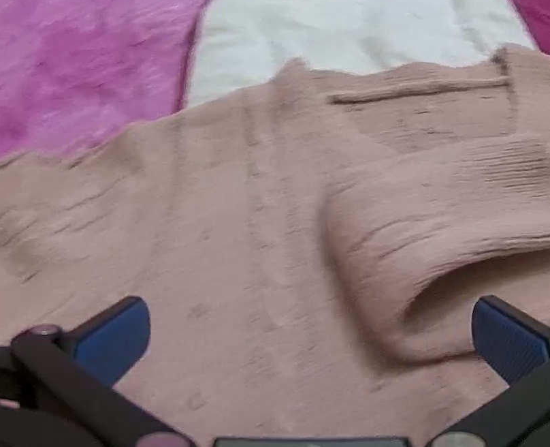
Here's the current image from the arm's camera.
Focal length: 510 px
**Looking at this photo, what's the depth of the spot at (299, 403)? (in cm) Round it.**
about 19 centimetres

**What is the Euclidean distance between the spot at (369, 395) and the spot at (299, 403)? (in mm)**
about 28 millimetres

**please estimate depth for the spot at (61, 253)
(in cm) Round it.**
about 26 centimetres

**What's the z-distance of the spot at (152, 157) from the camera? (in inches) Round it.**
about 12 inches

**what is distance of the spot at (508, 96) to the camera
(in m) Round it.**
about 0.31 metres

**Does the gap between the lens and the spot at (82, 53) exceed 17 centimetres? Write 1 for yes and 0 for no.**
1

